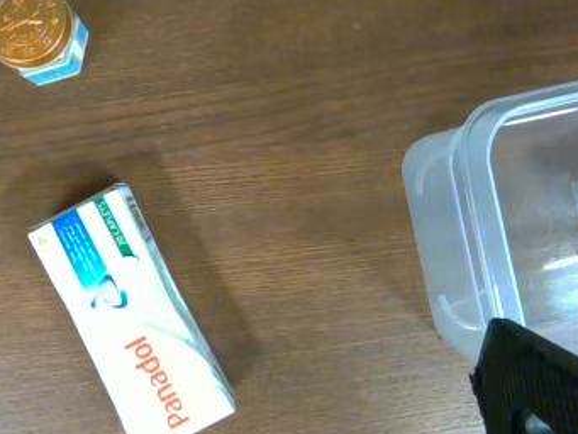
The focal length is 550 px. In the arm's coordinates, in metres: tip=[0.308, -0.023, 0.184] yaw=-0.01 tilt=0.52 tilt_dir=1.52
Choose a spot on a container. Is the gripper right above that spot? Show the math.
Container: at (541, 289)
Going straight down, the gripper lands at: (206, 247)
Gap right in the picture ≈ 0.180 m
Gap up in the picture ≈ -0.021 m
Picture right, in the arm's axes = (cos(yaw), sin(yaw)) = (cos(-0.01), sin(-0.01)) = (1.000, -0.010)
Picture up, in the arm's axes = (-sin(yaw), cos(yaw)) = (0.010, 1.000)
Move = gap right × picture right + gap up × picture up = 0.180 × (1.000, -0.010) + (-0.021) × (0.010, 1.000) = (0.180, -0.023) m
Goal = tip + move = (0.308, -0.023) + (0.180, -0.023) = (0.488, -0.046) m
Distance to move = √(0.180² + (-0.023)²) = 0.181 m
Lined up (within 0.02 m)? 0.181 ≥ 0.02, so no
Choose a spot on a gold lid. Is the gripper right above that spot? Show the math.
Gold lid: at (24, 17)
Going straight down, the gripper lands at: (206, 247)
Gap right in the picture ≈ -0.081 m
Gap up in the picture ≈ 0.104 m
Picture right, in the arm's axes = (cos(yaw), sin(yaw)) = (cos(-0.01), sin(-0.01)) = (1.000, -0.010)
Picture up, in the arm's axes = (-sin(yaw), cos(yaw)) = (0.010, 1.000)
Move = gap right × picture right + gap up × picture up = -0.081 × (1.000, -0.010) + 0.104 × (0.010, 1.000) = (-0.080, 0.105) m
Goal = tip + move = (0.308, -0.023) + (-0.080, 0.105) = (0.228, 0.082) m
Distance to move = √((-0.080)² + 0.105²) = 0.132 m
Lined up (within 0.02 m)? 0.132 ≥ 0.02, so no
